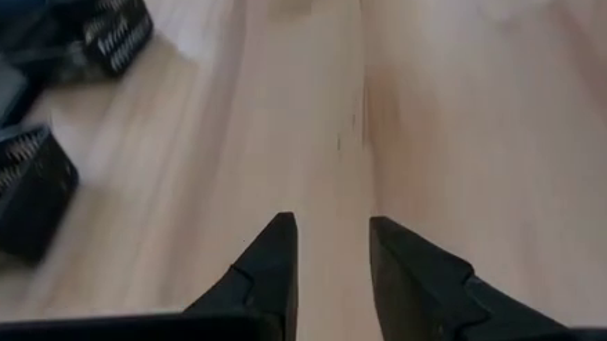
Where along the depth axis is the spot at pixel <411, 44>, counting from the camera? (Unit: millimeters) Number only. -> 325
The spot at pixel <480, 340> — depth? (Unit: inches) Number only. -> 2.3
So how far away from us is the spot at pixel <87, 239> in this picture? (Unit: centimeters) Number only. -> 33.1
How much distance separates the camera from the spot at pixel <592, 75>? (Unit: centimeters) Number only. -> 24.8
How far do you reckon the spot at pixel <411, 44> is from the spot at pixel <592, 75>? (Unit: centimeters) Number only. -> 12.1
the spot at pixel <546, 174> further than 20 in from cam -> No
